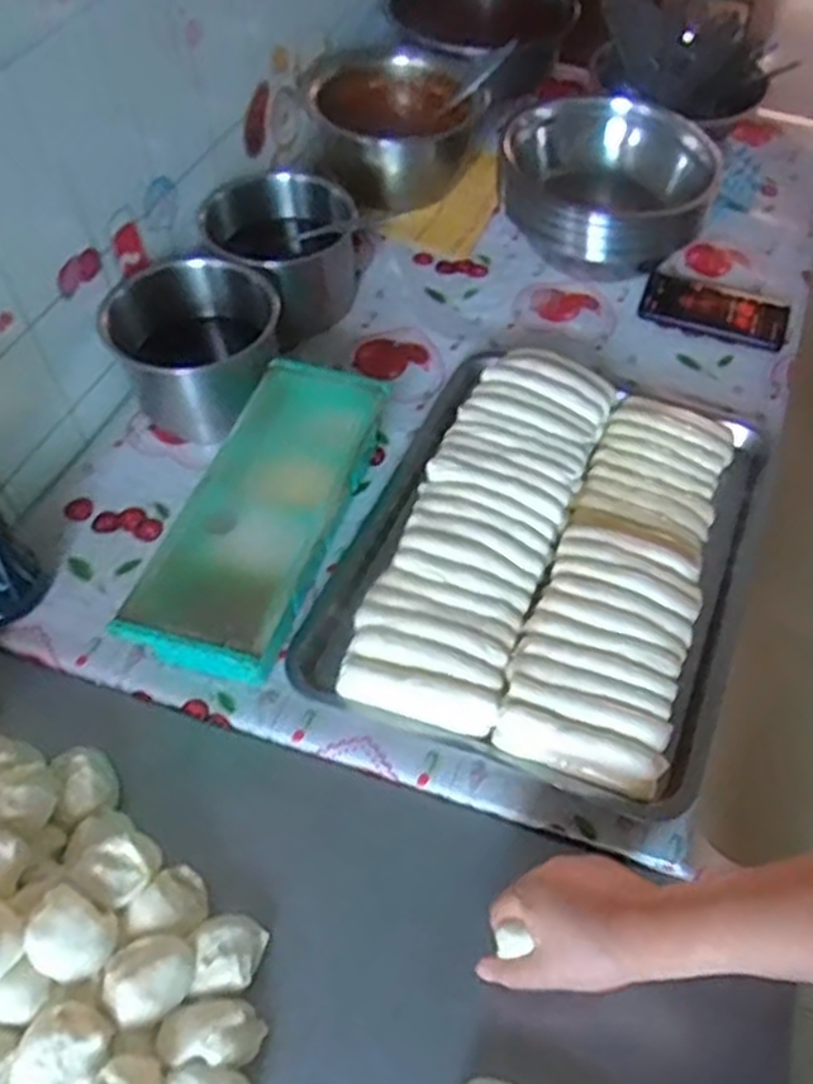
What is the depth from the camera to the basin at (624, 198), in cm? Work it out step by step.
Edges: (499, 187), (719, 187)
Physical size across the view ≈ 25.9 cm
Size in pixels = 719 - 499 = 220 px
Focal length ≈ 910 px
Depth = focal length × physical size / size in pixels = 910 × 25.9 / 220 = 107.1 cm
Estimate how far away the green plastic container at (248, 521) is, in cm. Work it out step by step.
Edges: (331, 368), (180, 667)
Physical size across the view ≈ 28.8 cm
Size in pixels = √((331 - 180)² + (667 - 368)²) = 335 px
Depth = focal length × physical size / size in pixels = 910 × 28.8 / 335 = 78.2 cm
